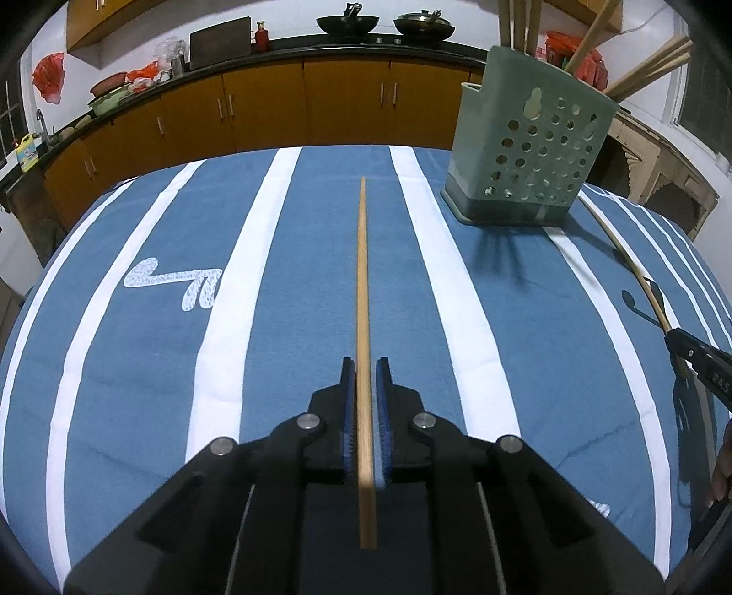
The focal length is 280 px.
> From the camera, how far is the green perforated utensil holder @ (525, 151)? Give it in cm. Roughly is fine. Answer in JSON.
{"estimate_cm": 16}
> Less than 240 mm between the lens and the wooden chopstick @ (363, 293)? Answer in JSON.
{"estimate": true}
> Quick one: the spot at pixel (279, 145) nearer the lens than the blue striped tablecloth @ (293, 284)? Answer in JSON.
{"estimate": false}
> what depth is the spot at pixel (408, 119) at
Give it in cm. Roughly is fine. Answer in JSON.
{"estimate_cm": 115}
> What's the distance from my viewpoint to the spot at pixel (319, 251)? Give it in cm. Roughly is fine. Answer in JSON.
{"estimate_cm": 19}
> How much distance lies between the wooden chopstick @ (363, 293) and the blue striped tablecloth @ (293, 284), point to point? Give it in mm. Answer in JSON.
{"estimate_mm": 45}
